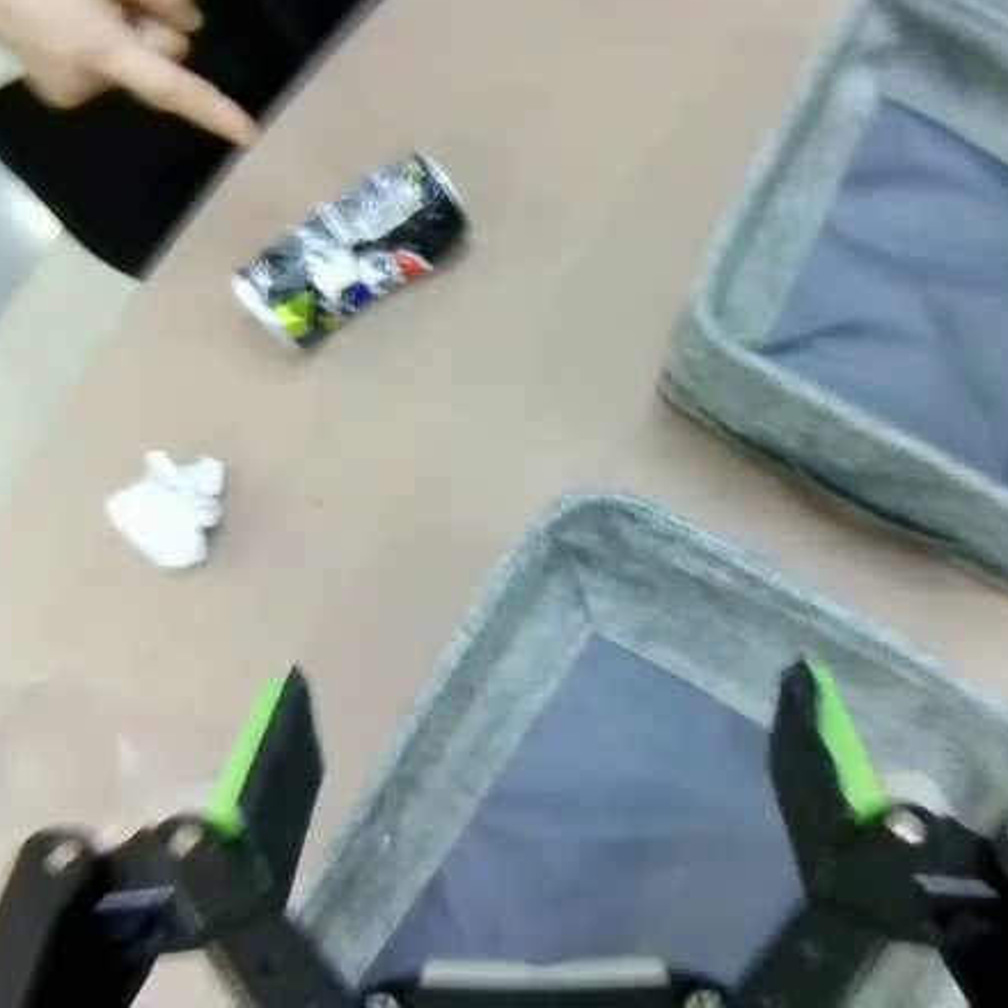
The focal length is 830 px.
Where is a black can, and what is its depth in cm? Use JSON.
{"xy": [353, 253], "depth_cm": 39.1}
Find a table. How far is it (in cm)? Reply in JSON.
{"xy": [512, 369], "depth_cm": 39.9}
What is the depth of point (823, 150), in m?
0.41
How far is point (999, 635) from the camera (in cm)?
33.1
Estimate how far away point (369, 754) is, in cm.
35.2
